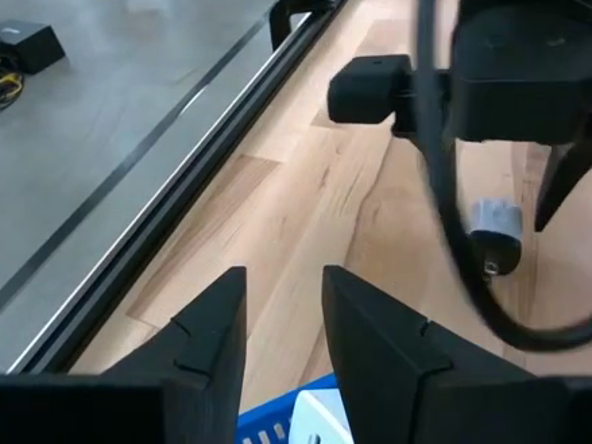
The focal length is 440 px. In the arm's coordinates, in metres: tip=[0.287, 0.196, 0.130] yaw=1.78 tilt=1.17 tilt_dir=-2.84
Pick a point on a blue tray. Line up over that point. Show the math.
Blue tray: pixel (285, 423)
Spot straight below the gripper: (317, 393)
Offset right in the image: about -0.016 m
Offset up in the image: about -0.002 m
Image right, in the arm's axes = (cos(yaw), sin(yaw)) = (cos(1.78), sin(1.78)) = (-0.208, 0.978)
Image up, in the arm's axes = (-sin(yaw), cos(yaw)) = (-0.978, -0.208)
Move = offset right * image right + offset up * image up = -0.016 * (-0.208, 0.978) + (-0.002) * (-0.978, -0.208) = (0.005, -0.015) m
Goal = tip + move = (0.287, 0.196) + (0.005, -0.015) = (0.292, 0.181) m
Length of the move = sqrt(0.005^2 + (-0.015)^2) = 0.016 m
Lined up already (within 0.02 m)? 0.016 < 0.02, so yes
